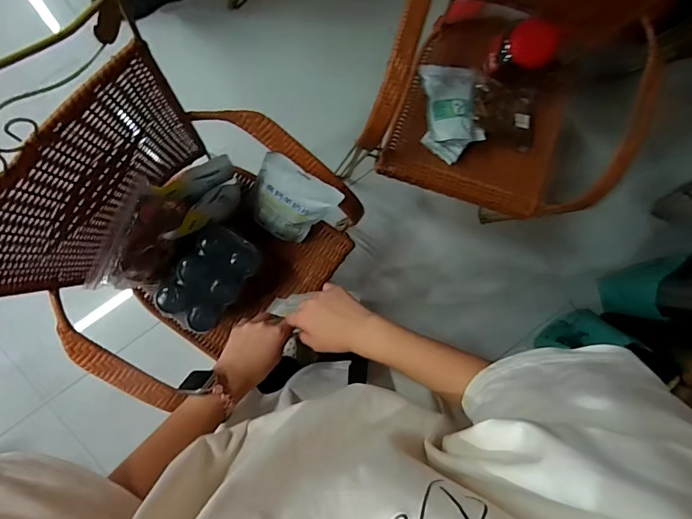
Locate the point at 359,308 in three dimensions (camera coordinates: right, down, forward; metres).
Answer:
(0.016, 0.058, 0.501)

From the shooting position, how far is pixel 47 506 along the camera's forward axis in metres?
0.300

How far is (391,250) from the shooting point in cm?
148.7

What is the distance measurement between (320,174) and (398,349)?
0.418 metres

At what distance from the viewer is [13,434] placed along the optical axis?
131.7 centimetres

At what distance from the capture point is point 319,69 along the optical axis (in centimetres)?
153.7

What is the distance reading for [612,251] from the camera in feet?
4.891

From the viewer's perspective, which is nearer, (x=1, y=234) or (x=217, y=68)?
(x=1, y=234)

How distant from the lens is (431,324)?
1.498 meters

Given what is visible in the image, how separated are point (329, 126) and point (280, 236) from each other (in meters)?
0.854

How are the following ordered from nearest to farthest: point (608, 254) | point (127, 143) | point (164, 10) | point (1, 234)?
point (1, 234), point (127, 143), point (164, 10), point (608, 254)

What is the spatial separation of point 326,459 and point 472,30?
1.022 m

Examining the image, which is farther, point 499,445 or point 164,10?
point 164,10

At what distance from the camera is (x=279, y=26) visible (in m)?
1.454

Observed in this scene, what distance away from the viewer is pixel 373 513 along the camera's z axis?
0.801 ft

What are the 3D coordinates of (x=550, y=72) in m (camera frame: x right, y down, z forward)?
(0.489, -0.446, 1.007)

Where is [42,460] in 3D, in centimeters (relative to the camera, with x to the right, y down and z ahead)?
(-24.6, 16.3, 34.3)

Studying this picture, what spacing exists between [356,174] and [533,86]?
0.587 metres

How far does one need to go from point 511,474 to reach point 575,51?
0.992 metres

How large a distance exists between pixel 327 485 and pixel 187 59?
5.133 ft

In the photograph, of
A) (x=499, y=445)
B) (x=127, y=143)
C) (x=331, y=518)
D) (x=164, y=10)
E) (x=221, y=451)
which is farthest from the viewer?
(x=164, y=10)

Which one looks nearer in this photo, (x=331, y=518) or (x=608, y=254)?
(x=331, y=518)

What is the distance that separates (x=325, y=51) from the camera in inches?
58.98
